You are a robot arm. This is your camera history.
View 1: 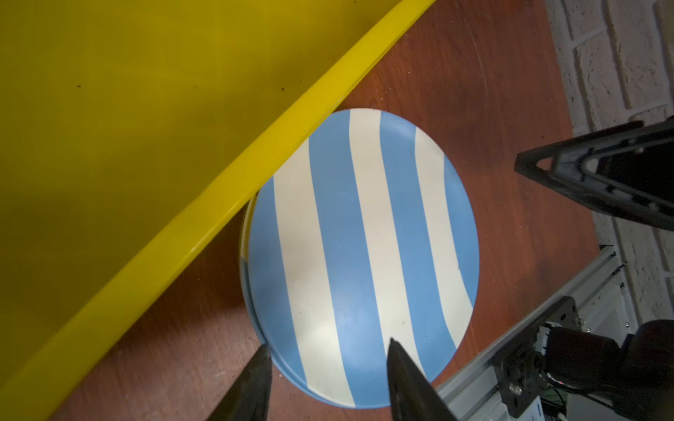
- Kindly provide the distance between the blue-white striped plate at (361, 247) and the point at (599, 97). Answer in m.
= 0.583
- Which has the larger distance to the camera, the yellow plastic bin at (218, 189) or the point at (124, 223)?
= point at (124, 223)
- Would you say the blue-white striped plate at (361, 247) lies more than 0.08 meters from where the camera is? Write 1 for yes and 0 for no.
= 1
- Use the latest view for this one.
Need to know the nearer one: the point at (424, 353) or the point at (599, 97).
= point at (424, 353)
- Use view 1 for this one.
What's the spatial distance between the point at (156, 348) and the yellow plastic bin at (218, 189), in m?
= 0.131
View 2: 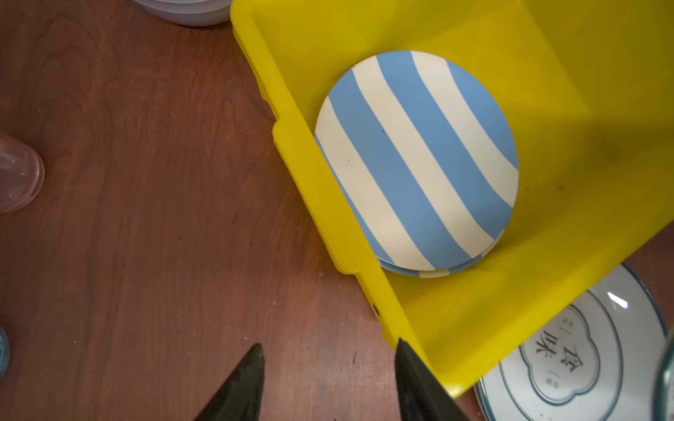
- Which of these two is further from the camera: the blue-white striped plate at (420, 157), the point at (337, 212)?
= blue-white striped plate at (420, 157)
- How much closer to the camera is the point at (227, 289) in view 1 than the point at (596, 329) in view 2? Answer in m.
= 0.066
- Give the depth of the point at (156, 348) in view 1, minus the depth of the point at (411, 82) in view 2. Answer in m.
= -0.089
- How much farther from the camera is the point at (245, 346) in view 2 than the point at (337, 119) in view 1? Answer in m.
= 0.030
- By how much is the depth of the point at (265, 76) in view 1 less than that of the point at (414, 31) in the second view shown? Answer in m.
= 0.051
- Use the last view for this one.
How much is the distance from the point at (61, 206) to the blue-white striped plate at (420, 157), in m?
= 0.318
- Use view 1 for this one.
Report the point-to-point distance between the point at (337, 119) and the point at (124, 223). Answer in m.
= 0.149
